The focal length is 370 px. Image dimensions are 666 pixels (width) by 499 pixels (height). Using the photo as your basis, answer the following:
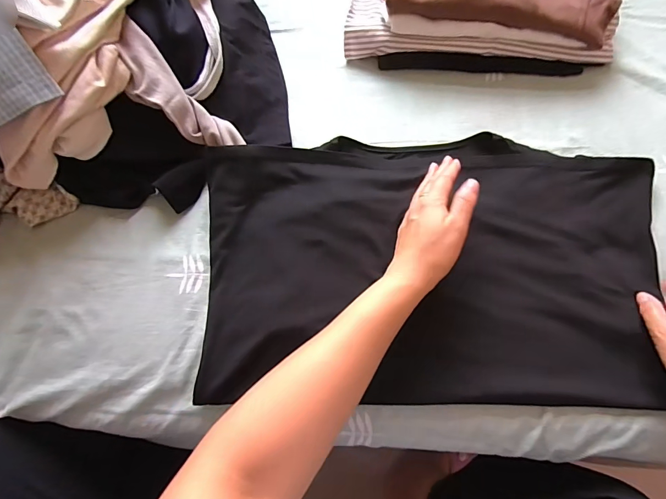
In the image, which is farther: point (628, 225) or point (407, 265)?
point (628, 225)

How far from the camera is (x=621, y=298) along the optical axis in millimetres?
379

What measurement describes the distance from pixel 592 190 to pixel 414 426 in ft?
1.062

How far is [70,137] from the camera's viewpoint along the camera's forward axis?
0.411m

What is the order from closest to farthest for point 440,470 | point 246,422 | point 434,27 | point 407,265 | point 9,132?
point 246,422 < point 407,265 < point 9,132 < point 434,27 < point 440,470

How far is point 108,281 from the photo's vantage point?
1.408 feet

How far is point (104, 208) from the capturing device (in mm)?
465

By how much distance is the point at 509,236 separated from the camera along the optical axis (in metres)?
0.408

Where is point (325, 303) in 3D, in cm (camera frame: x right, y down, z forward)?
(-0.8, 5.8, 40.0)

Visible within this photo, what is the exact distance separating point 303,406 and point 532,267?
0.916 feet

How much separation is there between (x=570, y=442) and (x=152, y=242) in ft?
1.617

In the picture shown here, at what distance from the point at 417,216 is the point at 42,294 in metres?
0.422

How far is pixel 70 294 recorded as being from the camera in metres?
0.422

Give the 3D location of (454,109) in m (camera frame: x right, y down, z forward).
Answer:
(0.160, -0.183, 0.484)

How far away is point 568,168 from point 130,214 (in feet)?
1.712

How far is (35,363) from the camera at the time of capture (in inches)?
16.21

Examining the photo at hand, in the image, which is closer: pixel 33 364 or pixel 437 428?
pixel 437 428

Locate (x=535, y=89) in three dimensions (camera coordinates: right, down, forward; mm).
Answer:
(275, -217, 498)

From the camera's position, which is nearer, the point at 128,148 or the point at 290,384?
the point at 290,384

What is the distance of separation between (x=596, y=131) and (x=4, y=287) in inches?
29.01

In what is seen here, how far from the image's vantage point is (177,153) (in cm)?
44.1

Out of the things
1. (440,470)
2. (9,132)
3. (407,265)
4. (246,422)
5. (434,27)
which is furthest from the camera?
(440,470)

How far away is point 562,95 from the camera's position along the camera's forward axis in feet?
1.610
